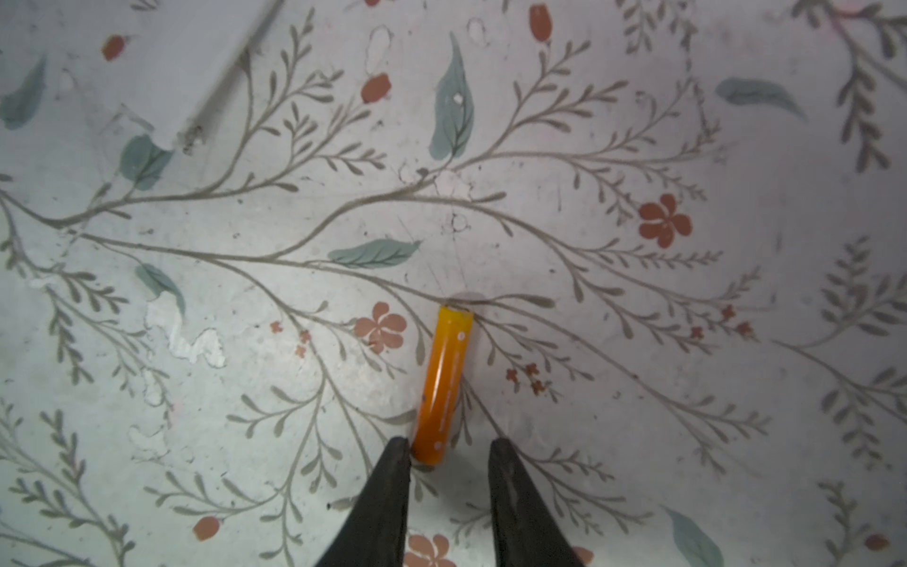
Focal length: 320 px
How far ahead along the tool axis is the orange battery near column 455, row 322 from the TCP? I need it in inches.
0.6in
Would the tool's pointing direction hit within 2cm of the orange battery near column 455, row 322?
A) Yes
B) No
B
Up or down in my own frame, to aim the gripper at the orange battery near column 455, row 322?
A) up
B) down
A
